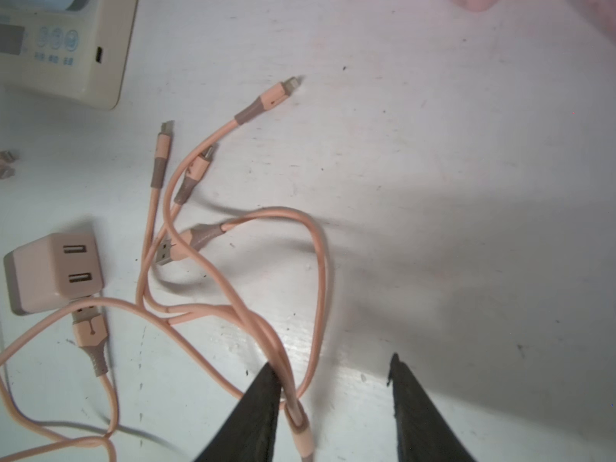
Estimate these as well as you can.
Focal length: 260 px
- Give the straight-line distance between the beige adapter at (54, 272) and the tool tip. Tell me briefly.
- The separation between the fingertips and the beige adapter at (54, 272) measures 7.2 in.
